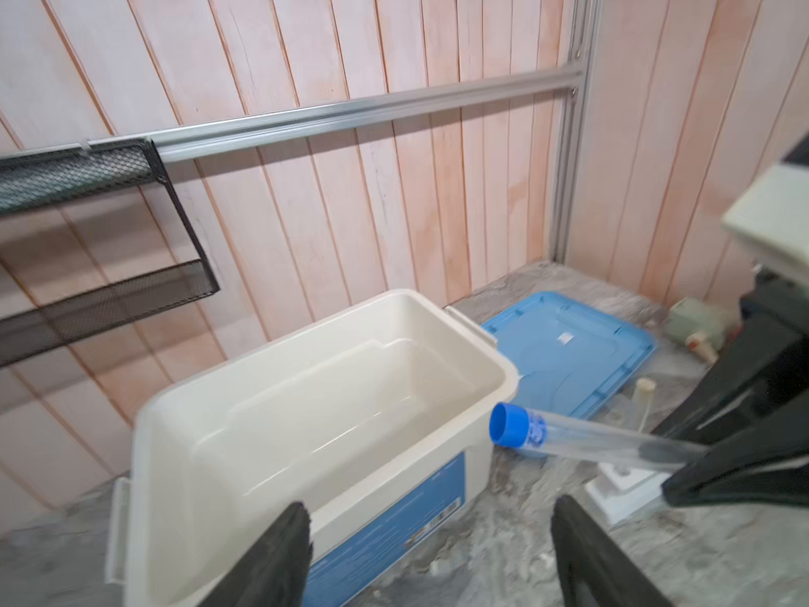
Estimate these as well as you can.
1. Gripper needs to go left or right to reach the cap seen at (507, 425)?
Options: left | right
right
2. Report the distance the cap seen at (507, 425) lies ahead of the fingertips along the gripper's heading.
Options: 0.077 metres | 0.040 metres
0.040 metres
